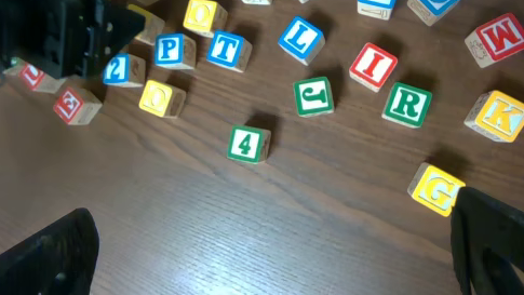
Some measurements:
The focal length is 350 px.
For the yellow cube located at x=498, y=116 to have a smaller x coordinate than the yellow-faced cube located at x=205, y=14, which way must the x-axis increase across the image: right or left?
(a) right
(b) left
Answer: b
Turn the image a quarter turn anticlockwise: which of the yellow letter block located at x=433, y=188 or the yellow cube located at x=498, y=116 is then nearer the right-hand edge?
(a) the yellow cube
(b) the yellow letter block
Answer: b
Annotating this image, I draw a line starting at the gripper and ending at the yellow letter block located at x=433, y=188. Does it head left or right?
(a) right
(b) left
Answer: a
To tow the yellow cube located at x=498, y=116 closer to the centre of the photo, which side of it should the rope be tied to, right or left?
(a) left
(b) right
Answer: a
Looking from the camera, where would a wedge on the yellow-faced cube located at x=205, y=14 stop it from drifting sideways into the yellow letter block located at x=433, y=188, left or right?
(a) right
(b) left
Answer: a
